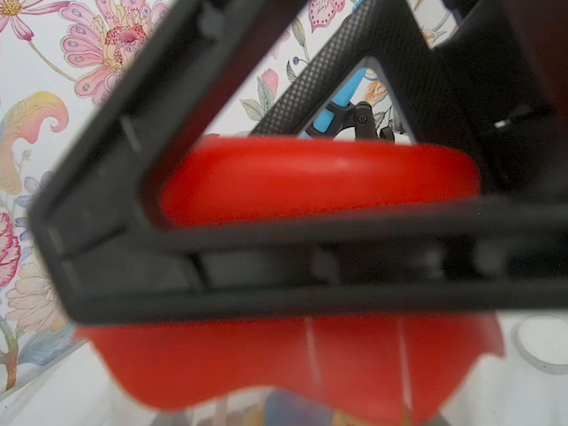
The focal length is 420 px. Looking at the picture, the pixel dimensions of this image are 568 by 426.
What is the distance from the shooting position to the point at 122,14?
0.504 metres

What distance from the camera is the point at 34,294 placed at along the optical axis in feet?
1.730

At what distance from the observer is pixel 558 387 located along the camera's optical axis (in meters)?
0.367

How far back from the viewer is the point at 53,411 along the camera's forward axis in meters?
0.477

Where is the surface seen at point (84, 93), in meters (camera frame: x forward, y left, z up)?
(0.503, 0.234, 0.133)

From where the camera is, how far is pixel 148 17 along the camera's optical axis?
1.715 feet

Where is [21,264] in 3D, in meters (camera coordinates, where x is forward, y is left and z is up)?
(0.507, 0.303, -0.054)

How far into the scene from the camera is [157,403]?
0.071 metres

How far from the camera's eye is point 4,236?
489mm

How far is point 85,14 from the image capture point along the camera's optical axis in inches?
18.90

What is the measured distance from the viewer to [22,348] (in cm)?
53.8
